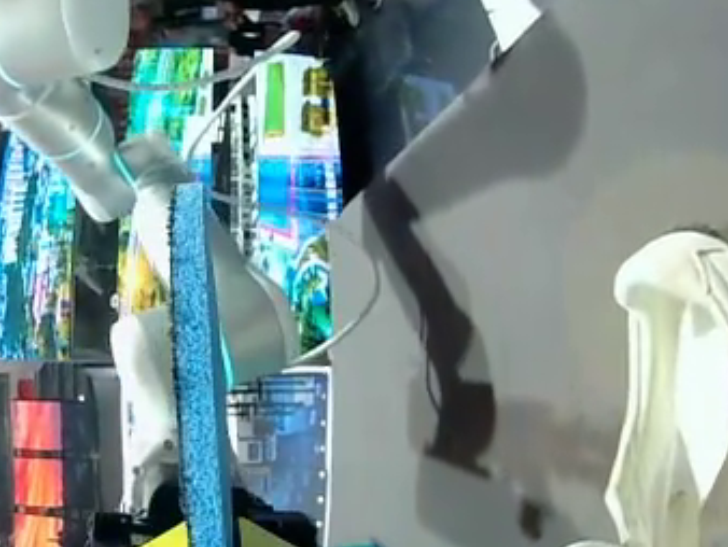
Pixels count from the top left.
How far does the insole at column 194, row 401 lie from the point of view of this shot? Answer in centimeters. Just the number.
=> 7.6
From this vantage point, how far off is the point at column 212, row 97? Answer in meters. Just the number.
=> 2.465
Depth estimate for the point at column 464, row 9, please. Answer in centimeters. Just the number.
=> 171.9
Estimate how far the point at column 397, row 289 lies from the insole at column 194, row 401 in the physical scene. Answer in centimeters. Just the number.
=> 62.0
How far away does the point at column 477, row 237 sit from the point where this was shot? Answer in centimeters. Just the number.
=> 50.3
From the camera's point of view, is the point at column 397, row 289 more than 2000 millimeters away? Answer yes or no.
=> no
